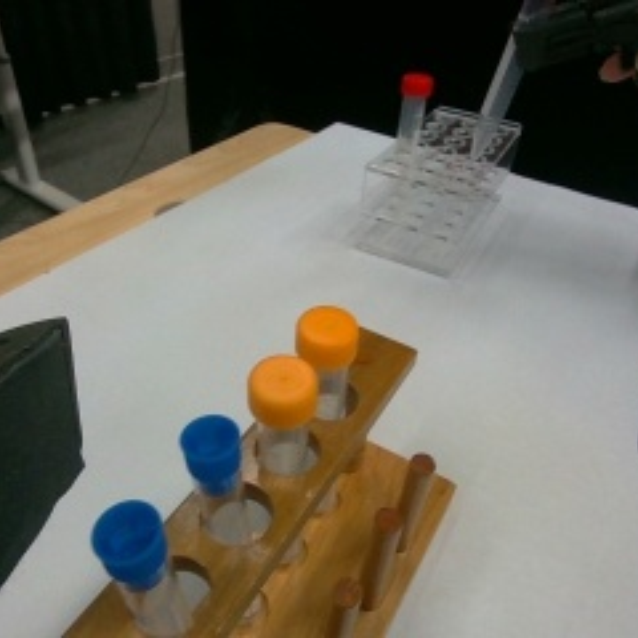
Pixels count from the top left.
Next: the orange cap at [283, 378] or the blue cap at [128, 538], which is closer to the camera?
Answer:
the blue cap
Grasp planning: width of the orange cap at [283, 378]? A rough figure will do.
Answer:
2 cm
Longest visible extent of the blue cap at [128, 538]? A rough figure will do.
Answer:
2 cm
